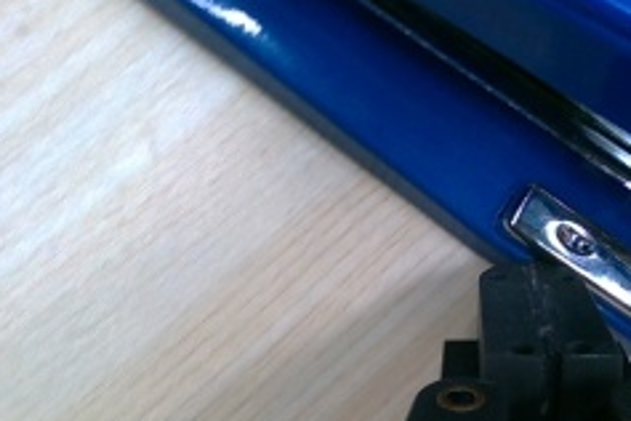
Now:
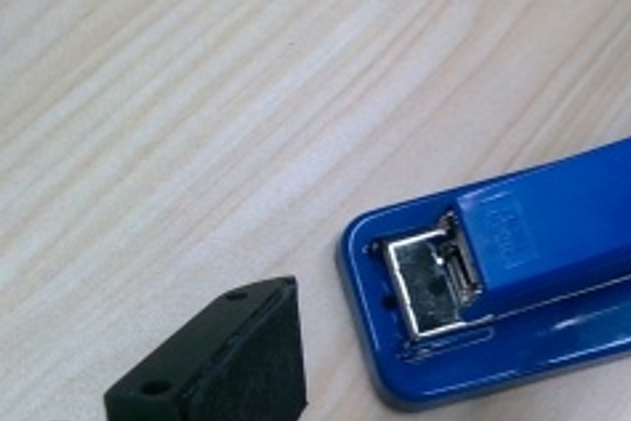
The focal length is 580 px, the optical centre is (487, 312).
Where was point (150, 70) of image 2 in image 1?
out of view
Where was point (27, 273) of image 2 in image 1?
out of view
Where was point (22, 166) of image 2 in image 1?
out of view
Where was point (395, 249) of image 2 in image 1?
out of view
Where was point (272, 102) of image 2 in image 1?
out of view
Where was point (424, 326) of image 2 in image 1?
out of view
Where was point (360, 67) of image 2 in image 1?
out of view
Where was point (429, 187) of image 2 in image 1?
out of view
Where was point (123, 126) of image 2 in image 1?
out of view
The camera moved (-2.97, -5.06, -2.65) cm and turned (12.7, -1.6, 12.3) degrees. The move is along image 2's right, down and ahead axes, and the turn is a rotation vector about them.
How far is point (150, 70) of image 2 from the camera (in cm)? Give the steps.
Same point in image 1: out of view, so can't triangulate
Depth by eye ≈ 15.2 cm
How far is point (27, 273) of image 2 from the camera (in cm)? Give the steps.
Same point in image 1: out of view, so can't triangulate
Depth by eye ≈ 13.1 cm
